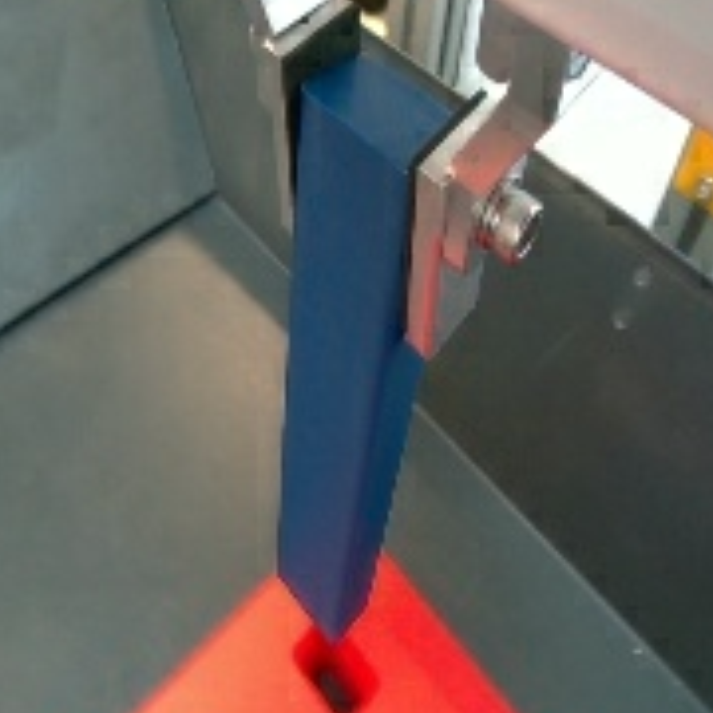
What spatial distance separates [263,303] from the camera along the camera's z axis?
46.4 centimetres

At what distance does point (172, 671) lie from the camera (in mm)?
319

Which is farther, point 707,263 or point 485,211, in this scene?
point 707,263

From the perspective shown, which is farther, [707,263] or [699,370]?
[707,263]

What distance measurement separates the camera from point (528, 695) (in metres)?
0.33

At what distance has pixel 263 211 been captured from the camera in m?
0.48

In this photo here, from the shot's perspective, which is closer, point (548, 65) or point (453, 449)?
point (548, 65)

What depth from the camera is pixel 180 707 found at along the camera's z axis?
0.27m

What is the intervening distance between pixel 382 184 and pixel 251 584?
10.47 inches

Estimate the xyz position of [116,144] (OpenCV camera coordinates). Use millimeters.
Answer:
(-187, -124, 480)

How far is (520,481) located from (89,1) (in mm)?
415

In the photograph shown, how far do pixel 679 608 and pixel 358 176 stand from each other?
0.982 feet

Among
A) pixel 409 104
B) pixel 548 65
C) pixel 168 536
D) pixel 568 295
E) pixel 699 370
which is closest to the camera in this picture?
pixel 548 65

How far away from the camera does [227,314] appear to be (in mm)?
455

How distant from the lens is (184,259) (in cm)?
48.2

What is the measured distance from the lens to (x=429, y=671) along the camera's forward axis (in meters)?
0.28

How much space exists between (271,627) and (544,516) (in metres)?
0.18

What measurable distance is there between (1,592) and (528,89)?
1.140 feet

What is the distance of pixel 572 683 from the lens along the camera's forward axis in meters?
0.33

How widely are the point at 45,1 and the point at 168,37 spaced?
9.1cm

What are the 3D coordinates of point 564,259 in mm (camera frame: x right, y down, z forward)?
(111, -39, 333)

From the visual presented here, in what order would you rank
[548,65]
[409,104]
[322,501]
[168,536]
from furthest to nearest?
[168,536] → [322,501] → [409,104] → [548,65]

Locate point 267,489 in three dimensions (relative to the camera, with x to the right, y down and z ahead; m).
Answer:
(-0.055, 0.062, 0.381)
